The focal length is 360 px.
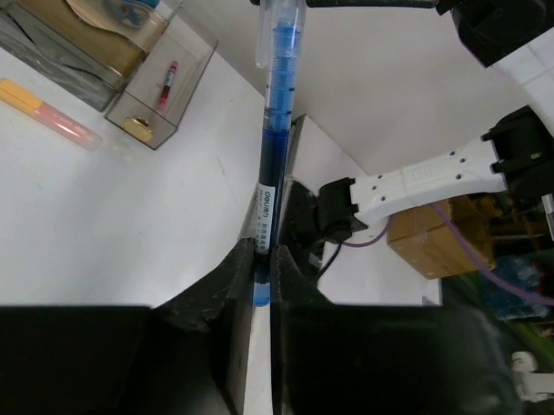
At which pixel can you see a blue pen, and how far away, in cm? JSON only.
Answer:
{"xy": [278, 123], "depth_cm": 12.1}

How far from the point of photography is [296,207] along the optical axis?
663 millimetres

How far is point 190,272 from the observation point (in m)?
0.480

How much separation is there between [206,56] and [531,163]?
535 millimetres

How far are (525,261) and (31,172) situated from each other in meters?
4.268

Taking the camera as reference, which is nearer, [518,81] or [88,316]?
[88,316]

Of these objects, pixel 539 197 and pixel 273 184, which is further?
pixel 539 197

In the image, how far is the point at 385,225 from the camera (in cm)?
89.7

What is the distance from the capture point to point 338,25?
0.636m

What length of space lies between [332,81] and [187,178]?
0.378m

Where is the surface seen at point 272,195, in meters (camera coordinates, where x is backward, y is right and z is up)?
(-0.132, -0.002, 0.004)

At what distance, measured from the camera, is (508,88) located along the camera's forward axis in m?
0.650

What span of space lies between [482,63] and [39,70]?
47.0cm

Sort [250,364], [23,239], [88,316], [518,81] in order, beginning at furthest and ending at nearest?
[250,364]
[23,239]
[518,81]
[88,316]

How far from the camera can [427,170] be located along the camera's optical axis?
47.7 cm

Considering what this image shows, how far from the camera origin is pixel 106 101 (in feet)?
1.453

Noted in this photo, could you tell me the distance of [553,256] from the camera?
11.910 feet

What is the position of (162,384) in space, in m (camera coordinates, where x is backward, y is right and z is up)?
(-0.050, -0.016, -0.025)
